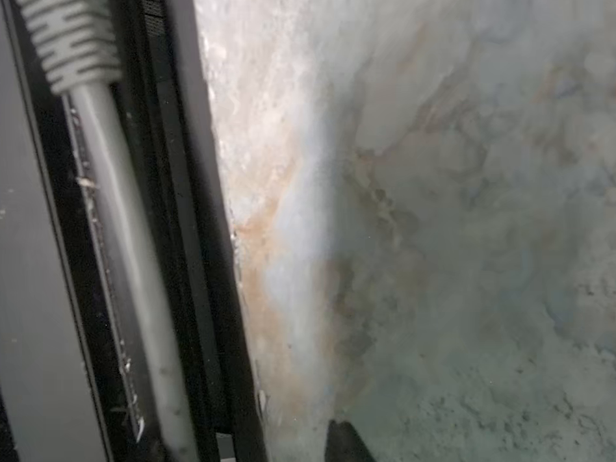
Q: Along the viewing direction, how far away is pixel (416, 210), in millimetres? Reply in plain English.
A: The z-distance from the camera to pixel (416, 210) is 94mm.
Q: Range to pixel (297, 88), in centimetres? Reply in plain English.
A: The range from the camera to pixel (297, 88) is 8.4cm.
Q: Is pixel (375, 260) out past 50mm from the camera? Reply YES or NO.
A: YES
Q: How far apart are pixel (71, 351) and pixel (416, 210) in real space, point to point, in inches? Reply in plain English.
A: Pixel (71, 351) and pixel (416, 210) are 3.1in apart.
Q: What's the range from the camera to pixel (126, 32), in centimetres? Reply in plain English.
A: The distance from the camera to pixel (126, 32) is 7.6cm.
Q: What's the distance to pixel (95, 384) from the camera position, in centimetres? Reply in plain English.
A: Looking through the camera, pixel (95, 384) is about 9.4cm away.
